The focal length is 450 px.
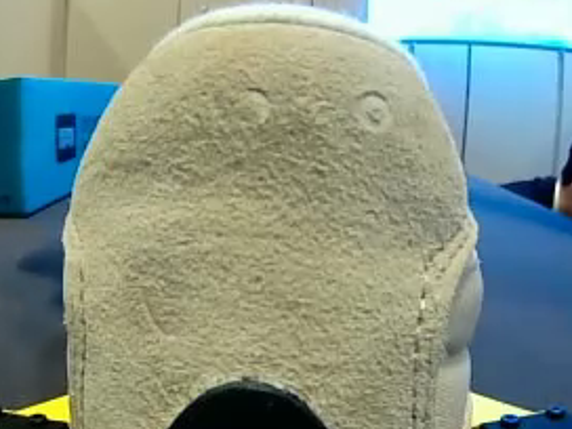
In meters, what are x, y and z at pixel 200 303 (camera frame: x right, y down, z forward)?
(-0.011, 0.012, 0.058)

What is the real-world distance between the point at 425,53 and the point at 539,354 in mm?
2146

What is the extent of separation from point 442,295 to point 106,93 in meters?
0.626

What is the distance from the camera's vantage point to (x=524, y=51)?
1.931 m

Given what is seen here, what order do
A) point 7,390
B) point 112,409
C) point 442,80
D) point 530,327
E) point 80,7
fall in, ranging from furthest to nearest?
point 80,7 → point 442,80 → point 530,327 → point 7,390 → point 112,409

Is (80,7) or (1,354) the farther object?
(80,7)

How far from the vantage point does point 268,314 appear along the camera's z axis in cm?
5.7

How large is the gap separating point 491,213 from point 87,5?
280.3 centimetres

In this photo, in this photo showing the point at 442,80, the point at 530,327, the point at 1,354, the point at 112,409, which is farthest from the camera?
the point at 442,80

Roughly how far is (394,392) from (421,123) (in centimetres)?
3.9

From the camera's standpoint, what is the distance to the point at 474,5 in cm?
149.8

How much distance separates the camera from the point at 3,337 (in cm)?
18.4

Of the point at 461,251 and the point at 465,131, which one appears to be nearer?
the point at 461,251

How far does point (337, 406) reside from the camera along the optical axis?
56 mm

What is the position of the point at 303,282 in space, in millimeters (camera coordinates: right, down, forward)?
(2, 9, 58)

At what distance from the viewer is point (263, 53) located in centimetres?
5.8

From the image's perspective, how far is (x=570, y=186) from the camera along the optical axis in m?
0.948

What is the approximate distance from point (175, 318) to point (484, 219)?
488mm

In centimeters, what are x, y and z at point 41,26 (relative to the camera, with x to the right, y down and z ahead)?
(-155.5, -120.7, 234.5)

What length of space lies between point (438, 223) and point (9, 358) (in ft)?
0.640

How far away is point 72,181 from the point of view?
1.632 feet

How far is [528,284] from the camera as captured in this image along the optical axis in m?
0.290

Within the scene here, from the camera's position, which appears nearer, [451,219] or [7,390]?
[451,219]
